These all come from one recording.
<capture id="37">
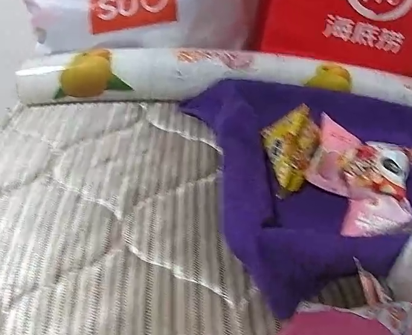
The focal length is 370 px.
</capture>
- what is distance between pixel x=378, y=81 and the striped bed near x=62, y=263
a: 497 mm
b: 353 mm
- b
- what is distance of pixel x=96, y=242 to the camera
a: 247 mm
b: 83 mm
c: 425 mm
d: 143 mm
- a
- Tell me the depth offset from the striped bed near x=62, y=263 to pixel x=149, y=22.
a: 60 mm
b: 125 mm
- b
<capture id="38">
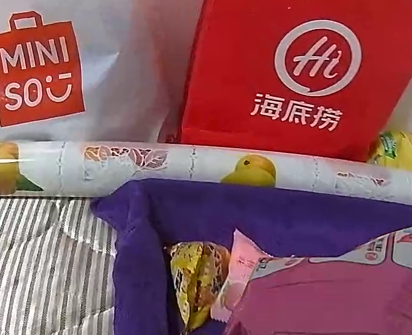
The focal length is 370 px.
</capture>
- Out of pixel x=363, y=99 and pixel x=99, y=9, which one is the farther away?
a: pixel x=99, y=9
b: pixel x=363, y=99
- b
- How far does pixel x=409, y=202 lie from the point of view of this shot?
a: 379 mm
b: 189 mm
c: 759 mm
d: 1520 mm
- a
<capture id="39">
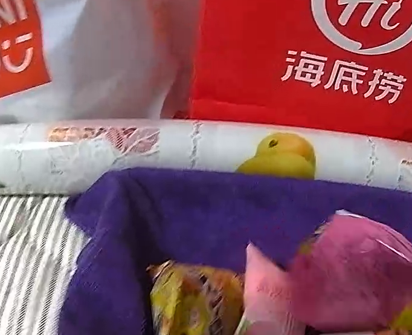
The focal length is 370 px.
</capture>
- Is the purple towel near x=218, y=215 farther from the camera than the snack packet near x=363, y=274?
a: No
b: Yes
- b
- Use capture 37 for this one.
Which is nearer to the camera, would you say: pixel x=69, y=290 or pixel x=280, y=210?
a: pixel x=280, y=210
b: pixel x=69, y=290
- b
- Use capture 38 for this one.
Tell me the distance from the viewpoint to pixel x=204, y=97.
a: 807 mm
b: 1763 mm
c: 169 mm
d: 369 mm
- d
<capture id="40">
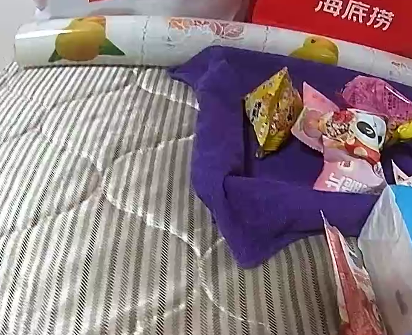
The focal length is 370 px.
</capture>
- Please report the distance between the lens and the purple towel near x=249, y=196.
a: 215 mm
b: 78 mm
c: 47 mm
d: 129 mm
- a
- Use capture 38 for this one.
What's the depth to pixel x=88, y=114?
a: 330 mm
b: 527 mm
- a
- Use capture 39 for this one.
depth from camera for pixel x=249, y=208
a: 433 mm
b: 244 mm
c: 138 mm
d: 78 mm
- b
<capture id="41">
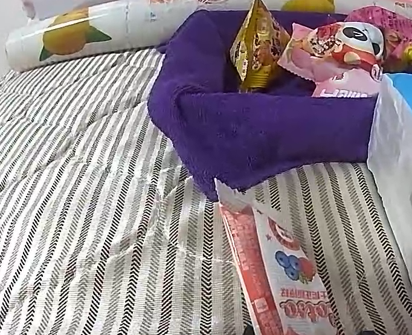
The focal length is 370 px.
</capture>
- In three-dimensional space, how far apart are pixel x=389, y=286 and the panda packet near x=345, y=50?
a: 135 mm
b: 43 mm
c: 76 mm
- a
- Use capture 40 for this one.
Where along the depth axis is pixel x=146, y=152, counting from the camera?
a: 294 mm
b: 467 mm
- a
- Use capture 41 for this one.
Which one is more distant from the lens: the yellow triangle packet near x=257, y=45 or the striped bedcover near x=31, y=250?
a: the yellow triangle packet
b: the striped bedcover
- a
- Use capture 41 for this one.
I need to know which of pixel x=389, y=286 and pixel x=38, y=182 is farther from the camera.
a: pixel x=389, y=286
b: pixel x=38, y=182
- b
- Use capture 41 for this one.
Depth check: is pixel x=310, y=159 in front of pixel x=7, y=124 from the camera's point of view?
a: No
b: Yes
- b
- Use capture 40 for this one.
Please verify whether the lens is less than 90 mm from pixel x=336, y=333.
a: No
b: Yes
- a
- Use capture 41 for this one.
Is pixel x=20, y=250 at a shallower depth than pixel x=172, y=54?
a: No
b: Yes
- b
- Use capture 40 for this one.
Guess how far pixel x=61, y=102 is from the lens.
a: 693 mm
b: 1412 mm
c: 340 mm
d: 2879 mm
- c
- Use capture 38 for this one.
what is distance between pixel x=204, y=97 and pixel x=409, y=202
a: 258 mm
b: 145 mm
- a
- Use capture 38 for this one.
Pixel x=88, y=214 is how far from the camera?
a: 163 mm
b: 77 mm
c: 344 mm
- c
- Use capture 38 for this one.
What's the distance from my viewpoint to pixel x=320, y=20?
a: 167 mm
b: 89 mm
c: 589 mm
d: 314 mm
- d
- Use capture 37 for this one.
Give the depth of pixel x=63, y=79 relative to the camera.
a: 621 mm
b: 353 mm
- b
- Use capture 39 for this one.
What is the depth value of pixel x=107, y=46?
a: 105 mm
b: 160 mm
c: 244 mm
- c
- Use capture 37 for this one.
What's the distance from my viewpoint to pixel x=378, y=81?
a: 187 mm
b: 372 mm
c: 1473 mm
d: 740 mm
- b
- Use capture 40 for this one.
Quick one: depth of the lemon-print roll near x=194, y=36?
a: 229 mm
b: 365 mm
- b
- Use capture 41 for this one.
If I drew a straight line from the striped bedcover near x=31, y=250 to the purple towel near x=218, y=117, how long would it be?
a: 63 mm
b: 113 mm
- b
